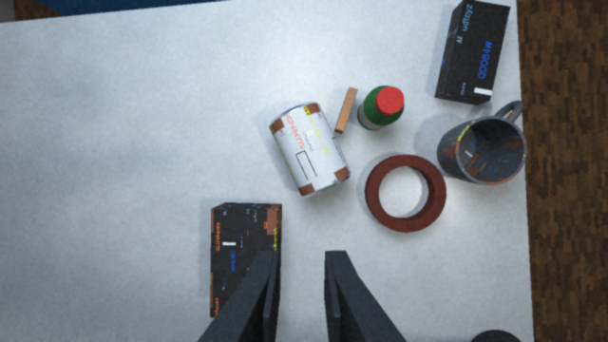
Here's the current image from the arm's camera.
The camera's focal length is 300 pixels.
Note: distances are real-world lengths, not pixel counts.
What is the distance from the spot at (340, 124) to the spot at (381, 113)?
Around 6.6 cm.

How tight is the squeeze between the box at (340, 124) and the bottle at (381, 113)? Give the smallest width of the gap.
Around 1.1 cm.

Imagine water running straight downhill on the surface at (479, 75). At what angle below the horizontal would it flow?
Around 0°.

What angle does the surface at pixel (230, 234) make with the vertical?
Around 90°.

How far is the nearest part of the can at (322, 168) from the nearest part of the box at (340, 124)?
Around 0.5 cm.

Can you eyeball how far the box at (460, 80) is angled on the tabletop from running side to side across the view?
Around 79°.

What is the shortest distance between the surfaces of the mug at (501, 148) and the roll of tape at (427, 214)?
Around 0.9 cm.

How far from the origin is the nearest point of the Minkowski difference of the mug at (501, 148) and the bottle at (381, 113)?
Around 7.3 cm.

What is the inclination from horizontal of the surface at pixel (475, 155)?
Around 0°.

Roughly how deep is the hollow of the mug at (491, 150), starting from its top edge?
Around 6.5 cm.

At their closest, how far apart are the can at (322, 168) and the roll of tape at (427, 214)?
Around 3.0 cm.

